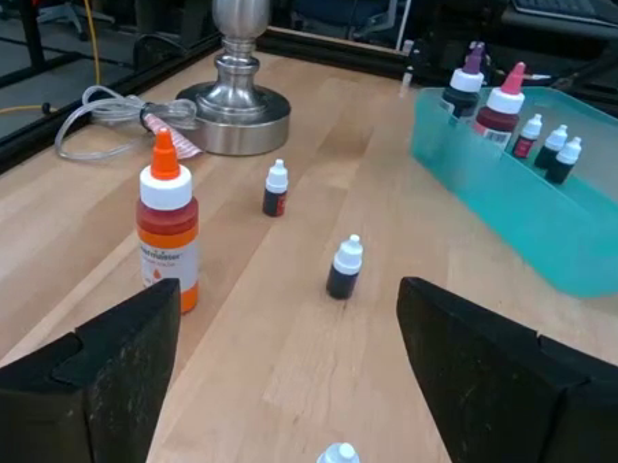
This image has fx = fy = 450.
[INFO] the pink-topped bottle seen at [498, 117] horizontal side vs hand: right
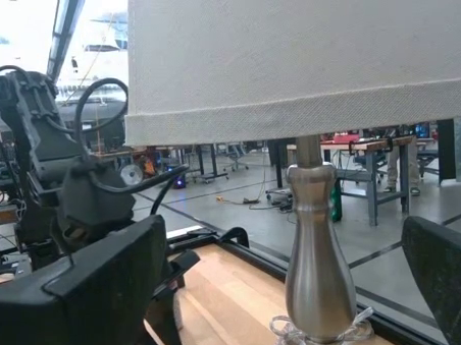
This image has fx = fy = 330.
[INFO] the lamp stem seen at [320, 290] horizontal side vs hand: right
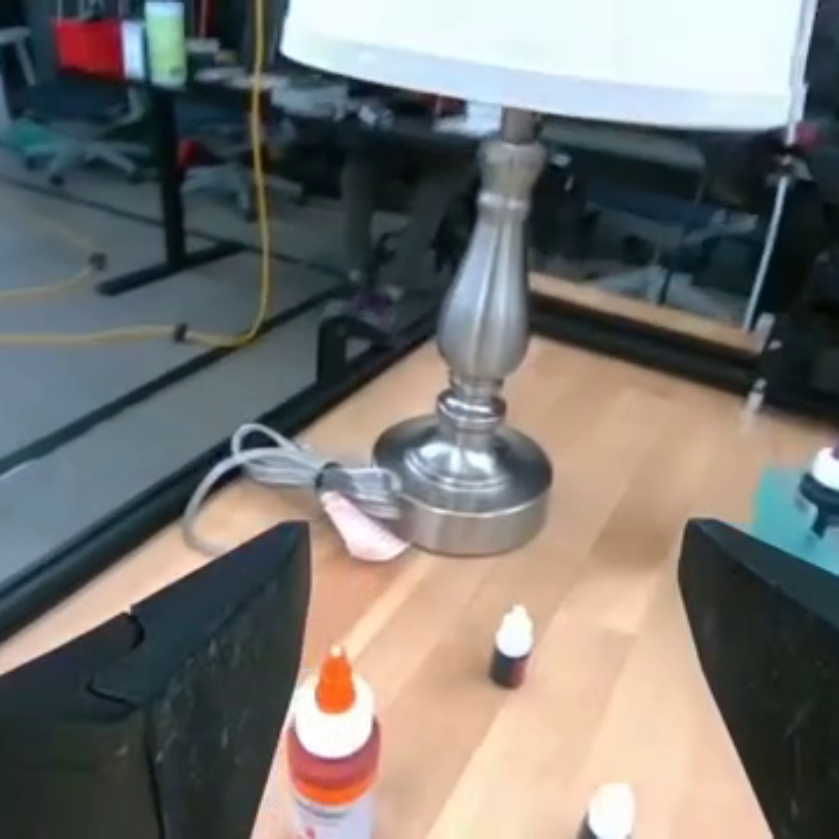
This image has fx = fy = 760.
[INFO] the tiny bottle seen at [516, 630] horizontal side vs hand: right
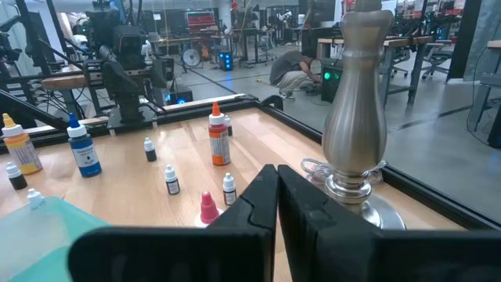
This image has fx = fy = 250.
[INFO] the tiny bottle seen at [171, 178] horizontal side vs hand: left
